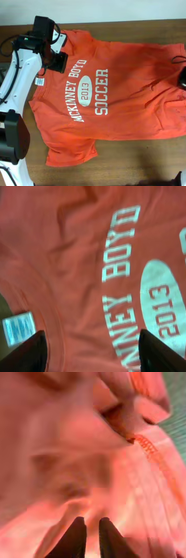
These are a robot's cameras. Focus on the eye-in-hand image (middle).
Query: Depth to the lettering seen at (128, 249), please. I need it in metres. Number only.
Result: 0.230
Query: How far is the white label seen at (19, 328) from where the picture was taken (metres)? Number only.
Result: 0.231
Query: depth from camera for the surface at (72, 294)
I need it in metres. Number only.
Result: 0.232
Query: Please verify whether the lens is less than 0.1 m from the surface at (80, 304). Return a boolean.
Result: false
